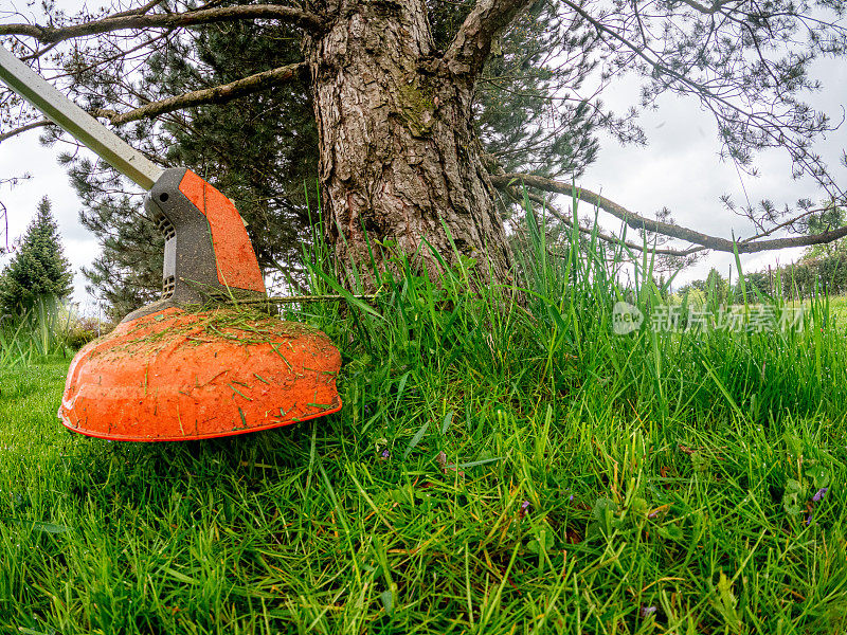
Operator: If I'm looking through this camera, how far away is pixel (762, 324)? Use inches. Roughly is fine.
Robot: 37 inches
Operator: Camera distance of the bare branch near (210, 93)? Use inches. Roughly is fine.
Robot: 50 inches
Operator: What's the camera depth reading for pixel (317, 397)? Use inches. Roughly is fine.
Robot: 27 inches
Operator: Distance of pixel (654, 512) from the lens? Use inches. Roughly is fine.
Robot: 23 inches
Operator: Estimate depth: pixel (410, 109). Use inches. Roughly is fine.
Robot: 41 inches
